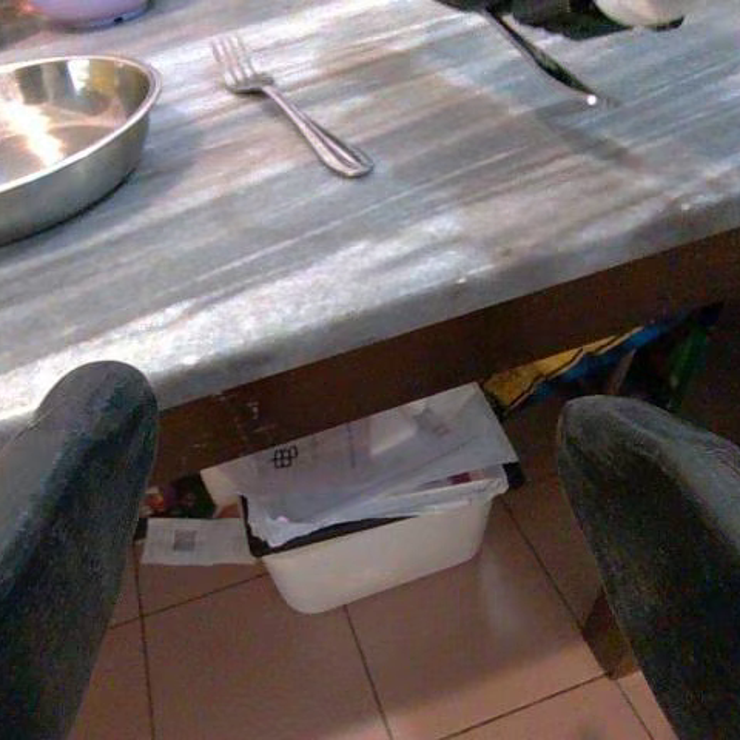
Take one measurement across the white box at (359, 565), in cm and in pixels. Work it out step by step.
Actual size ≈ 27.2 cm
Opposite edges: (277, 587), (483, 533)
Apparent size = √((483 - 277)² + (587 - 533)²) = 213 px
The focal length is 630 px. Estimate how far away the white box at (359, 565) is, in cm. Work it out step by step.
Depth = focal length × actual size / apparent size = 630 × 27.2 / 213 = 80.5 cm
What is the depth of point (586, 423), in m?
0.095
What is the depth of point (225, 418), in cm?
21.8
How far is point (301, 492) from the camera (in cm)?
69.2
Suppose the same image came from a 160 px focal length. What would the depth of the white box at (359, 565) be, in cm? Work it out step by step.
Depth = focal length × actual size / apparent size = 160 × 27.2 / 213 = 20.4 cm
